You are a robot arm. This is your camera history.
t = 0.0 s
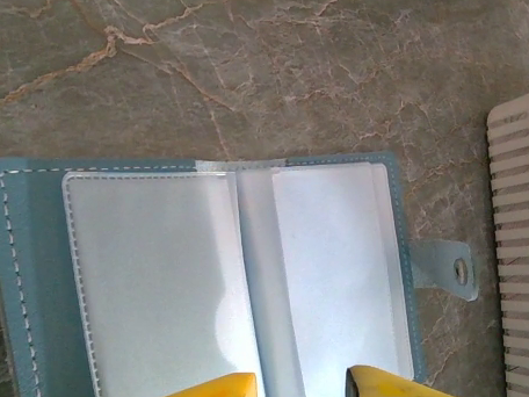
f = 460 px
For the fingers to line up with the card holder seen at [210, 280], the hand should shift 3 centimetres to the left.
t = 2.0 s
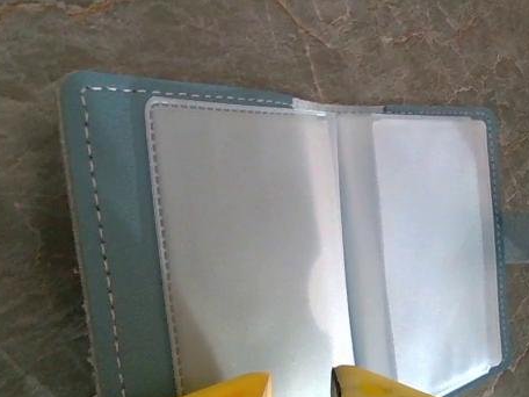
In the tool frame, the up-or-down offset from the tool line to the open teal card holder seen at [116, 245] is 3 centimetres up.
